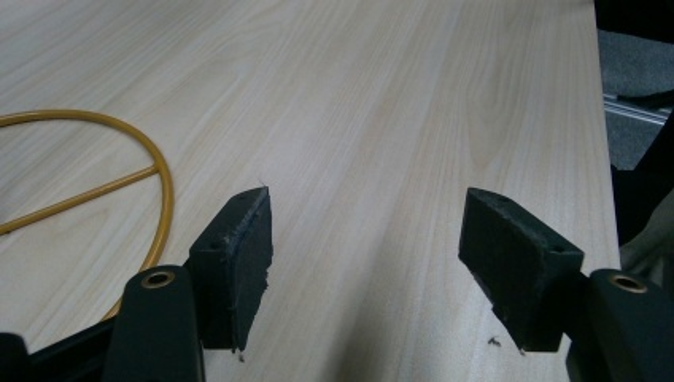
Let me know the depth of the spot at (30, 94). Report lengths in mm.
212
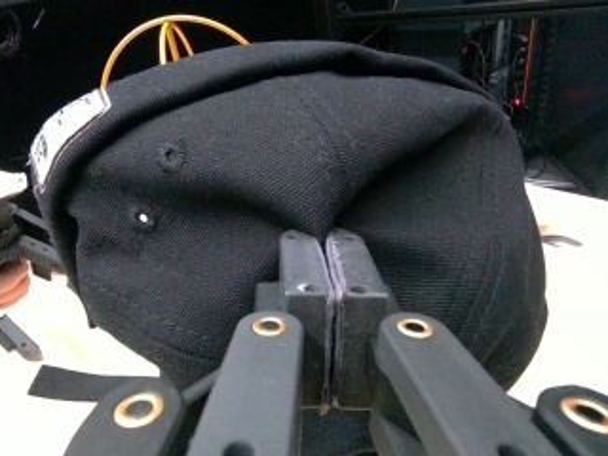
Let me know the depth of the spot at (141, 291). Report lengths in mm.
116
